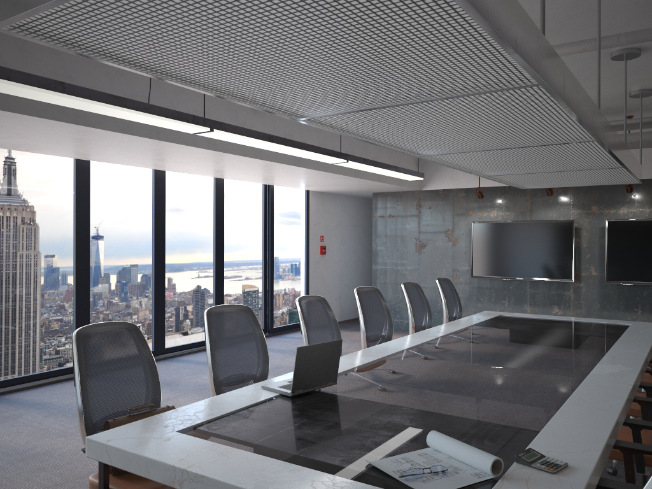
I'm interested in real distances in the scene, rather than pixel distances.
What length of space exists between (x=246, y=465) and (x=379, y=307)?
3502 mm

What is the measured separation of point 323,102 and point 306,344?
2.08 meters

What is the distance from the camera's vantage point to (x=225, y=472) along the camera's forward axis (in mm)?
2091

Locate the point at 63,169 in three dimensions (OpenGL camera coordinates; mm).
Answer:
(-3038, 865, -6530)

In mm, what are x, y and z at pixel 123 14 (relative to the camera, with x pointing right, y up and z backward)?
(-634, 720, -1766)

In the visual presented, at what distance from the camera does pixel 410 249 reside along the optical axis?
1029 cm

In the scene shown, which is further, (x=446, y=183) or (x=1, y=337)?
(x=446, y=183)

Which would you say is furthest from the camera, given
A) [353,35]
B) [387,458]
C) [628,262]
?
[628,262]

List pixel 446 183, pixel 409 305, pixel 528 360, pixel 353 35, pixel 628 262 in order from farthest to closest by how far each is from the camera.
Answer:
1. pixel 446 183
2. pixel 628 262
3. pixel 409 305
4. pixel 528 360
5. pixel 353 35

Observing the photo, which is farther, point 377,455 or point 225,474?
point 377,455

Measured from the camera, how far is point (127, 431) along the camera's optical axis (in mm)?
2534

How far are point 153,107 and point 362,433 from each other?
2606 millimetres

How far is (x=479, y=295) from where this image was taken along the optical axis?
9590 millimetres

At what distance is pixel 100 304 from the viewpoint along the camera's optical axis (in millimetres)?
6941

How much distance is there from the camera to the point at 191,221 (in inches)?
322

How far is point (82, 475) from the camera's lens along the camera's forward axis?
152 inches

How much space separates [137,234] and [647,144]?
21.4ft

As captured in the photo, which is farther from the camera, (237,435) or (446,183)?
(446,183)

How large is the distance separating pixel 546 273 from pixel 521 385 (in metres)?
5.95

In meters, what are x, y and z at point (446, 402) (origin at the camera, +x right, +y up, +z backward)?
(0.64, -0.85, -3.02)

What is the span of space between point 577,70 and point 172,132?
4.09m

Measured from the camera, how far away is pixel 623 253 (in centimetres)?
828

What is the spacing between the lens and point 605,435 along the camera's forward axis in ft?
8.19
